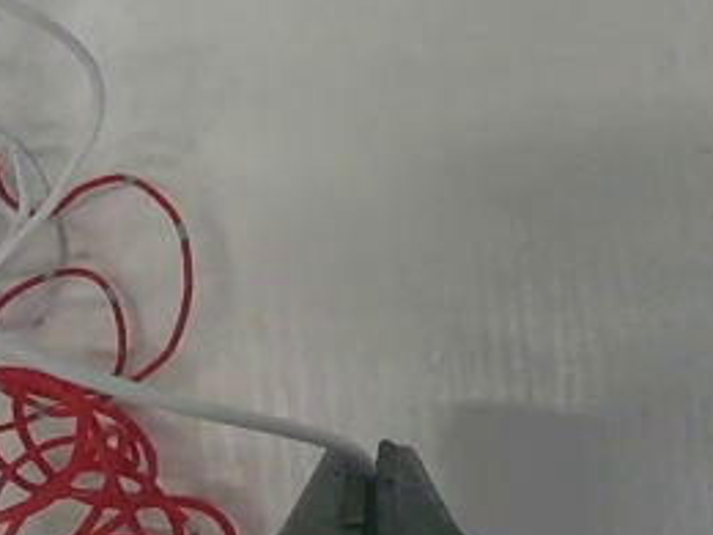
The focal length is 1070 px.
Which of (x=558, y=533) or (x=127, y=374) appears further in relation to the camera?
(x=127, y=374)

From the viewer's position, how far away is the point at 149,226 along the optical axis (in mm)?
206

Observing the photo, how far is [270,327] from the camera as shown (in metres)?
0.20

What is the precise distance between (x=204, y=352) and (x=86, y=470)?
0.03 metres

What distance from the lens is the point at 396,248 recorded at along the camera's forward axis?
19.0 cm

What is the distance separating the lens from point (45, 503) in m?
0.20

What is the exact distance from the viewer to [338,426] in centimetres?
19.0

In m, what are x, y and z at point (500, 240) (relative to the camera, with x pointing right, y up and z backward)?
(0.025, 0.004, -0.184)

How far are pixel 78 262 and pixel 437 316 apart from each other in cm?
7.3

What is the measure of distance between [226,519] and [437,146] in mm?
78

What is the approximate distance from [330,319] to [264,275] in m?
0.01

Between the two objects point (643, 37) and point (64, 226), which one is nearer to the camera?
point (643, 37)

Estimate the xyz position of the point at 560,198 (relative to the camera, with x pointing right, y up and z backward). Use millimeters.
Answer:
(34, 11, -181)

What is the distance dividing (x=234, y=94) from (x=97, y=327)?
52mm

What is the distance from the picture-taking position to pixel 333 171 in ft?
0.64

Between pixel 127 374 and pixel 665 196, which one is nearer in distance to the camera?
pixel 665 196

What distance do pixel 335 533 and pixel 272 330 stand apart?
9.1cm

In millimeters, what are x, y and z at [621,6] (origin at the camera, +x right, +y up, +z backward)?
(44, 43, -181)

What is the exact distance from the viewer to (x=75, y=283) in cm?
21.0

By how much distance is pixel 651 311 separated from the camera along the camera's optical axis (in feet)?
0.57

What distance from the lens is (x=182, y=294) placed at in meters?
0.20
